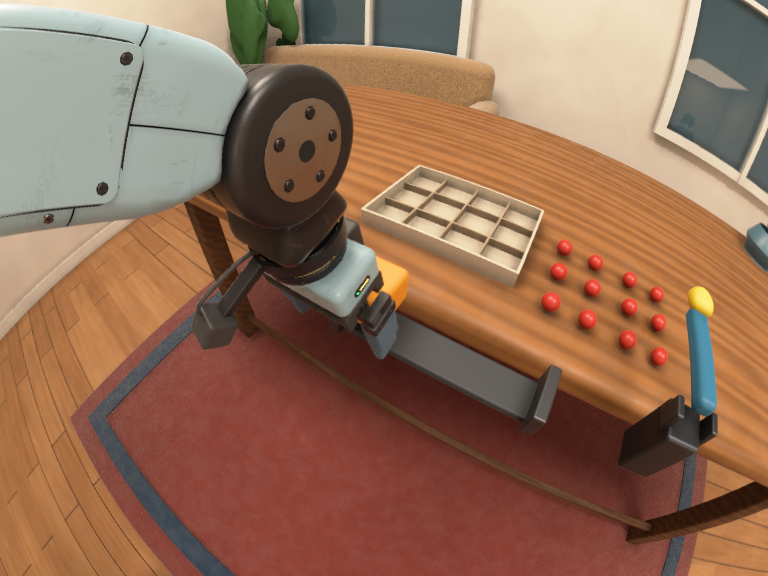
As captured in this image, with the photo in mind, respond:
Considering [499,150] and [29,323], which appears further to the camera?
[29,323]

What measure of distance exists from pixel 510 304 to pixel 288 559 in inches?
37.41

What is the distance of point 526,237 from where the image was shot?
1.706 feet

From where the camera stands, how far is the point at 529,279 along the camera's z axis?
45.7 cm

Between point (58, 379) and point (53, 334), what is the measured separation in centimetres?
36.0

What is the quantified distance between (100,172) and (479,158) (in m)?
0.79

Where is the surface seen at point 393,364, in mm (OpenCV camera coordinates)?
(35, 285, 1210)

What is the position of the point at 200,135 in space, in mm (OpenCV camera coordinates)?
(-64, -53, 95)

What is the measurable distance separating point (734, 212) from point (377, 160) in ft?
6.27

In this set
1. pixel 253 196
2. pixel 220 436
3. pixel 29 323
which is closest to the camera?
pixel 253 196

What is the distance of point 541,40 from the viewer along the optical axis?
117.1 centimetres

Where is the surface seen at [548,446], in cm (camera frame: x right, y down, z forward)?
(58.2, 56.1, 97.7)

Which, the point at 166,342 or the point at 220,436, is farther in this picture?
the point at 166,342

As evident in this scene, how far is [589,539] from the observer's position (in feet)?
2.37

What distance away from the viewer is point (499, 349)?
0.40m

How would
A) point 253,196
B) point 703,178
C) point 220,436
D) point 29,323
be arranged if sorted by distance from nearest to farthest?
1. point 253,196
2. point 220,436
3. point 703,178
4. point 29,323

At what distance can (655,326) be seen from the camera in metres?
0.38

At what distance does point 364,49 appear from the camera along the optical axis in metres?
1.51

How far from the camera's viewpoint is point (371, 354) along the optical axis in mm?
1237

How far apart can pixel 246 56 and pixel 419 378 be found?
2.20 meters

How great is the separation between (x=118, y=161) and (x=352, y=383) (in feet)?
3.28

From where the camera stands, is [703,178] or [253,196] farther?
[703,178]

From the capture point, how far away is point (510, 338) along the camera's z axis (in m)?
0.39
